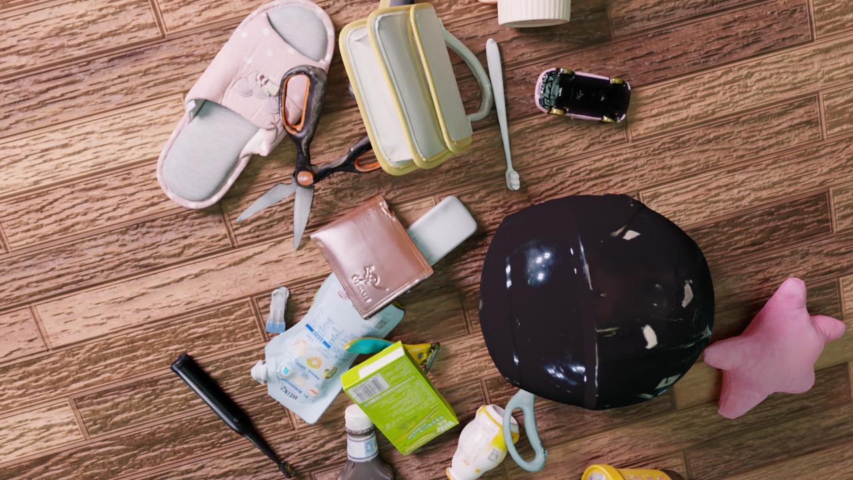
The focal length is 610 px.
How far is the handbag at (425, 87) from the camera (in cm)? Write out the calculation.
Edges: (382, 0), (441, 164)
Real size parallel to the image plane ≈ 18.6 cm
Size in pixels = √((441 − 382)² + (164 − 0)²) = 174 px
Depth = focal length × real size / size in pixels = 610 × 18.6 / 174 = 65.2 cm
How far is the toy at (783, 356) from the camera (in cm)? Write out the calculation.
Edges: (720, 415), (834, 318)
Real size parallel to the image plane ≈ 19.5 cm
Size in pixels = √((834 − 720)² + (415 − 318)²) = 150 px
Depth = focal length × real size / size in pixels = 610 × 19.5 / 150 = 79.3 cm
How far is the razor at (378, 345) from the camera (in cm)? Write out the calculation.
Edges: (344, 347), (437, 354)
Real size parallel to the image plane ≈ 11.4 cm
Size in pixels = √((437 − 344)² + (354 − 347)²) = 93 px
Depth = focal length × real size / size in pixels = 610 × 11.4 / 93 = 74.8 cm
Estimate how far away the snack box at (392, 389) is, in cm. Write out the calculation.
Edges: (362, 338), (404, 455)
Real size parallel to the image plane ≈ 15.4 cm
Size in pixels = √((404 − 362)² + (455 − 338)²) = 124 px
Depth = focal length × real size / size in pixels = 610 × 15.4 / 124 = 75.8 cm
